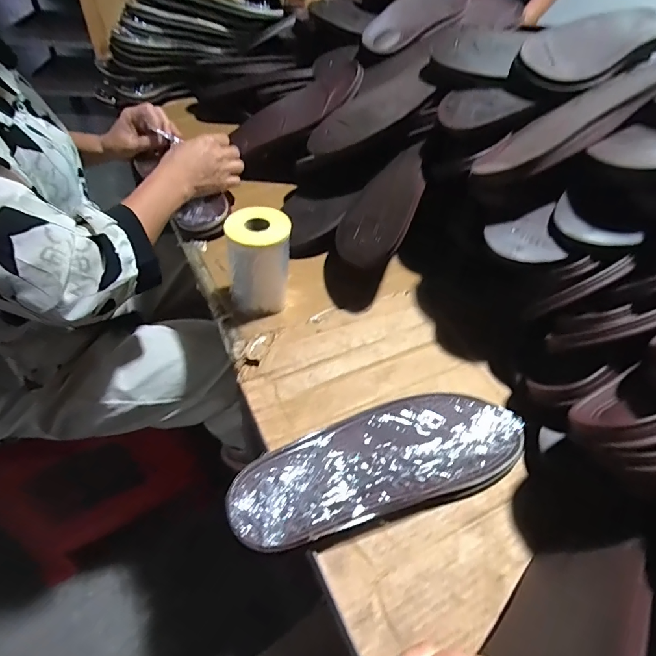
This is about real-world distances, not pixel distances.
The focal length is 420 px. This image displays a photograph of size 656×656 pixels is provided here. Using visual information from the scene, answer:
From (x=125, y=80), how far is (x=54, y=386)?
635mm

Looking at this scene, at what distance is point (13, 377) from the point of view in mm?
552

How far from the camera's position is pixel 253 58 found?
0.89 meters

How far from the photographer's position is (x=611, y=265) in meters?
0.40

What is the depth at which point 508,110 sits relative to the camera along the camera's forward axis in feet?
1.57

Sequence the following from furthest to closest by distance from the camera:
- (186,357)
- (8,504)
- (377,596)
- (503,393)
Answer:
(8,504)
(186,357)
(503,393)
(377,596)

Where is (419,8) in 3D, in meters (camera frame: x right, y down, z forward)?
(0.158, -0.548, 0.718)

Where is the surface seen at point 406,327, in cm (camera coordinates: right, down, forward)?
(9.5, -0.1, 50.4)

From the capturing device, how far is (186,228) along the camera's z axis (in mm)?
582

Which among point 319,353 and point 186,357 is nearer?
point 319,353

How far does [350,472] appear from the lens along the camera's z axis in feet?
1.15

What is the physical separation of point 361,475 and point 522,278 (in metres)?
0.28

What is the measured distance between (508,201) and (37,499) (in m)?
1.30

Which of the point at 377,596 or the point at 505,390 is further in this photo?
the point at 505,390

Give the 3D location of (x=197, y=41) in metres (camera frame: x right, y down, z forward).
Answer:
(-0.259, -0.566, 0.826)

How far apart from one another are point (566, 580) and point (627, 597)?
4.1 cm

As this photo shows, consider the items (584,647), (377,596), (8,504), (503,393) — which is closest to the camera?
(584,647)

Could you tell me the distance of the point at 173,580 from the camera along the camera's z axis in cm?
100.4

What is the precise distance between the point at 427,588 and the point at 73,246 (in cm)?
45.7

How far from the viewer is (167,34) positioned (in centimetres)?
78.5

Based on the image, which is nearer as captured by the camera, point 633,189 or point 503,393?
point 633,189

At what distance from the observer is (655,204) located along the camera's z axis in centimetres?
37.8

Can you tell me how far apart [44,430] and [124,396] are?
0.13 meters
